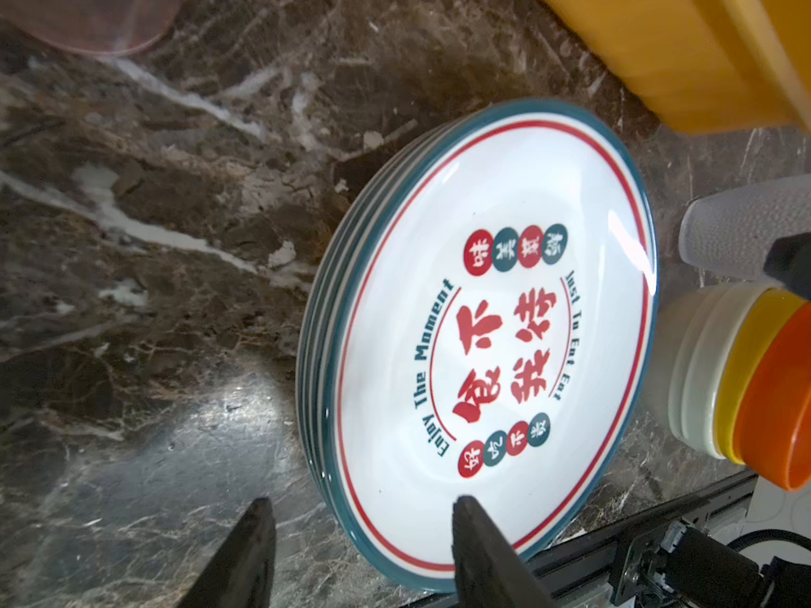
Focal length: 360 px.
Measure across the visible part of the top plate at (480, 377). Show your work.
Physical size ≈ 18.8 cm
Edge pixels: (398, 580), (577, 110)
Apparent size = sqrt((577 - 398)^2 + (580 - 110)^2) = 503 px
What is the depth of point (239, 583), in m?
0.069
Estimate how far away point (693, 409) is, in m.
0.225
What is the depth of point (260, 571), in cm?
8.2
